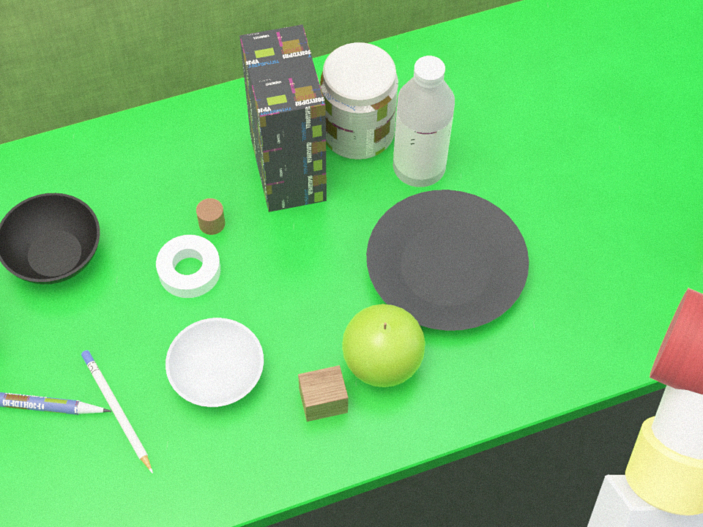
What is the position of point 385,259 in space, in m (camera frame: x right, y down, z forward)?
(0.036, -0.004, 1.234)

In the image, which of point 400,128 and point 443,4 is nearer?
point 400,128

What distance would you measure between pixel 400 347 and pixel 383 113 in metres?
0.269

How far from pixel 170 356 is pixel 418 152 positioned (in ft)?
1.089

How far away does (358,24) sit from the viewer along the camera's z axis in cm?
166.5

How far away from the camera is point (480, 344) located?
1.199 m

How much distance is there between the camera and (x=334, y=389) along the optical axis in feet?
3.715

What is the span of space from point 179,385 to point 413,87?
0.374m

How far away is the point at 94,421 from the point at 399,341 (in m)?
0.308

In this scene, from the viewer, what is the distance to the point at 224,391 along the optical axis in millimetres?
1166

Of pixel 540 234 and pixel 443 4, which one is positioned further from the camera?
pixel 443 4

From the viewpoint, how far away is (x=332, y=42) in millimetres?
1677

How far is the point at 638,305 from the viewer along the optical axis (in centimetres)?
122.3

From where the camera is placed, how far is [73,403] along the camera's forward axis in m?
1.147

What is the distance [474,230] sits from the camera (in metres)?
1.259

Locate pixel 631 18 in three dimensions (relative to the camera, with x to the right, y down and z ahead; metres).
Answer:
(0.336, -0.294, 1.416)

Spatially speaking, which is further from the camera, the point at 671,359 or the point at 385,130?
the point at 385,130

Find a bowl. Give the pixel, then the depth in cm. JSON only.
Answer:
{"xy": [214, 362], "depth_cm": 118.2}
